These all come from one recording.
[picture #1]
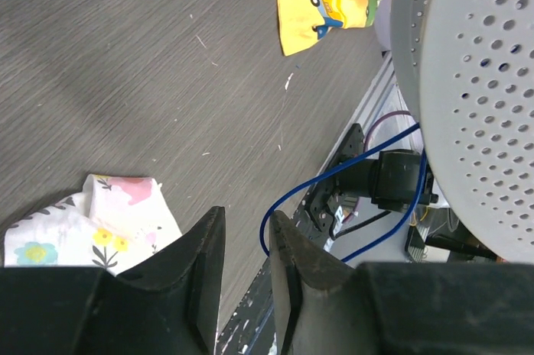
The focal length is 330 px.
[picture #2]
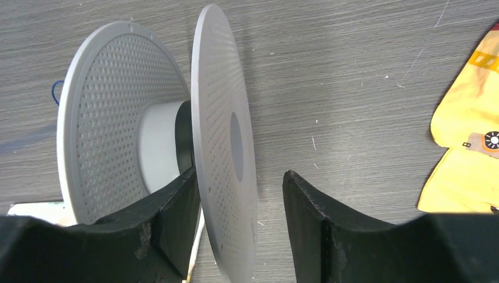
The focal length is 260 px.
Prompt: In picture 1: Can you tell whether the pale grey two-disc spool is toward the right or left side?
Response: right

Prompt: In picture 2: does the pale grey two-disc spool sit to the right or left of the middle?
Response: left

